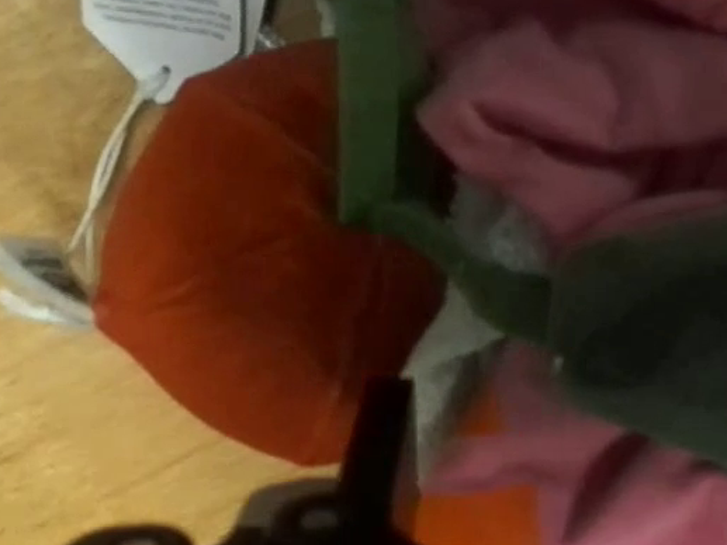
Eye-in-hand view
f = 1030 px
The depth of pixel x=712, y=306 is 5.5 inches.
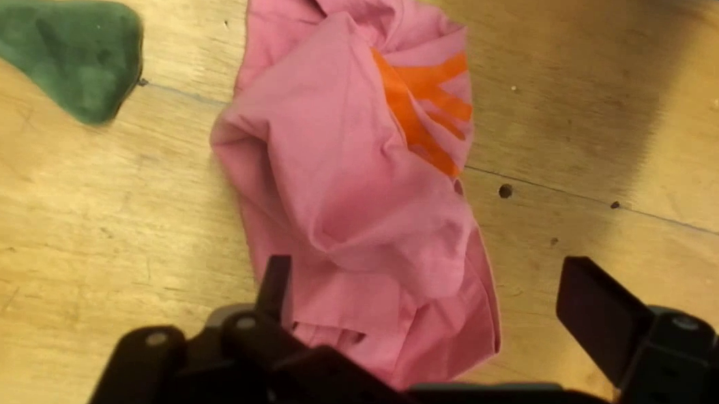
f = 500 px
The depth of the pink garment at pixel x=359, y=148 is 9.6 inches.
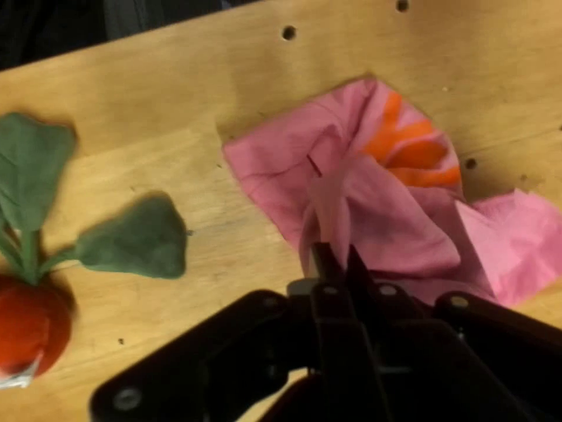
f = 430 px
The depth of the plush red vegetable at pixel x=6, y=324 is 10.2 inches.
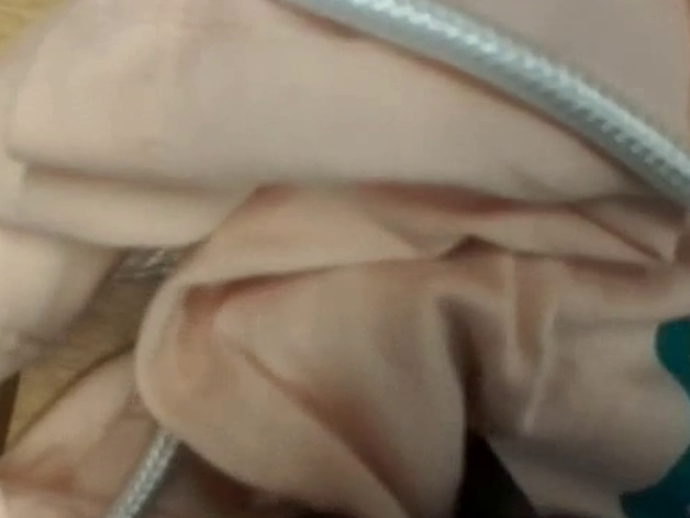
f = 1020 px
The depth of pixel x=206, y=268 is 5.8 inches.
